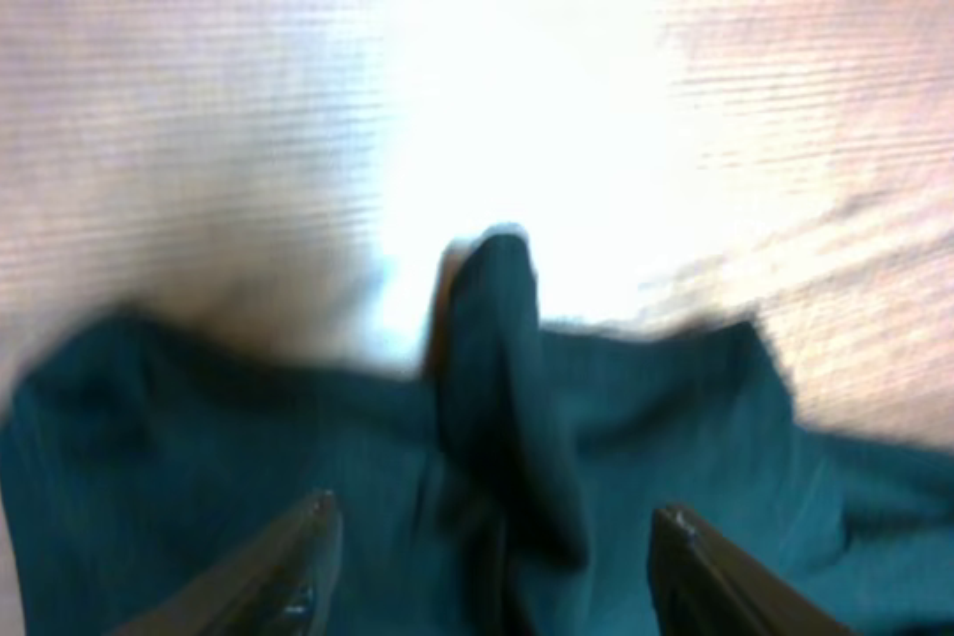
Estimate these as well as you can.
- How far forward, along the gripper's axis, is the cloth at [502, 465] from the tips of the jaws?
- 8.4 centimetres more.
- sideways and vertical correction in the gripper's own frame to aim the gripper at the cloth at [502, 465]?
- Shift 0.2 centimetres to the right and 6.0 centimetres down.
